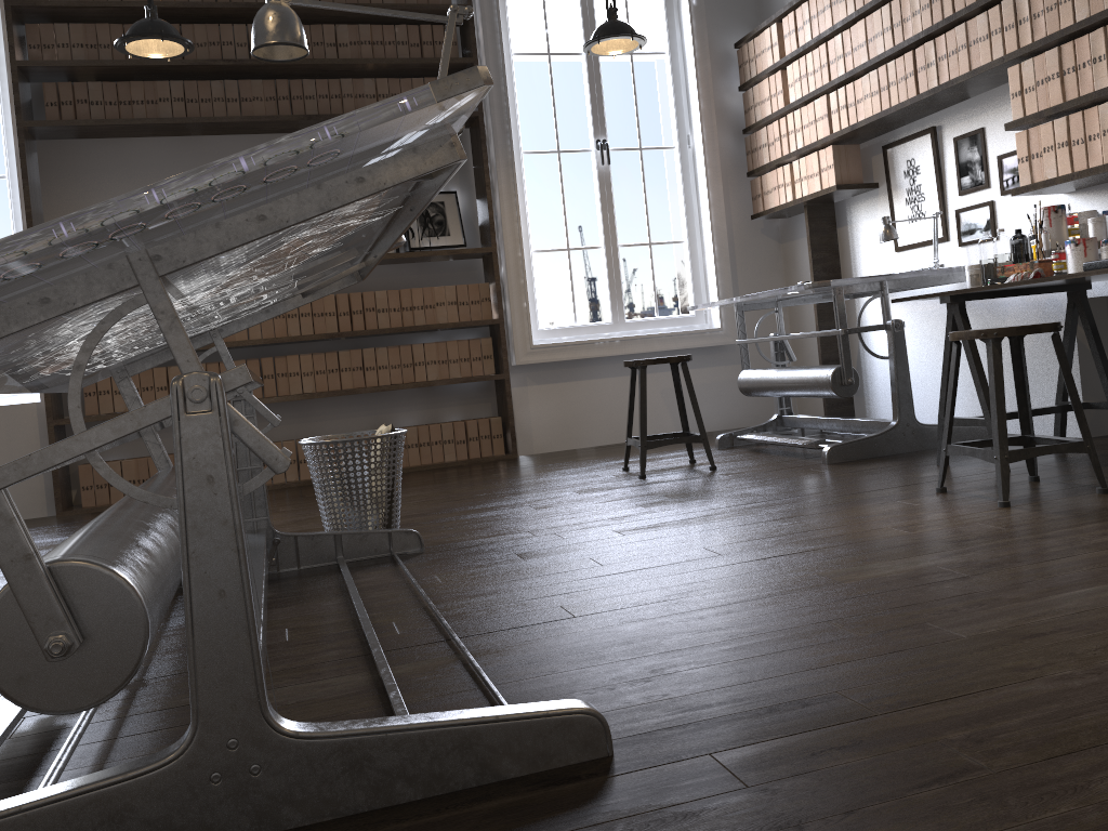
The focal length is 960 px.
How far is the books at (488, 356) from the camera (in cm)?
577.4
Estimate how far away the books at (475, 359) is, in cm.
575.8
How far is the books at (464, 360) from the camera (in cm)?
573.8
